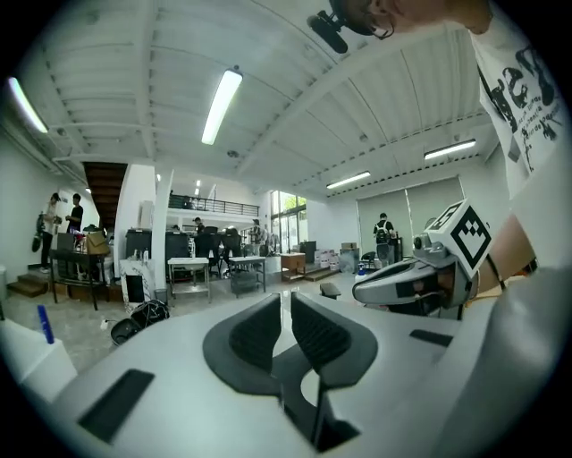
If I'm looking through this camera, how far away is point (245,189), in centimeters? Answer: Roughly 754.6 cm from the viewpoint.
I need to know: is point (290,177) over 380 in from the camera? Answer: no
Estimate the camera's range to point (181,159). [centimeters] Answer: Point (181,159) sits about 246.0 cm away.
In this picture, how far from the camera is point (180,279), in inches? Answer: The depth is 94.5 in.
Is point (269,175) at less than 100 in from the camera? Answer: no
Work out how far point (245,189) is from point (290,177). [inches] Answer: Estimated: 169.2 in.
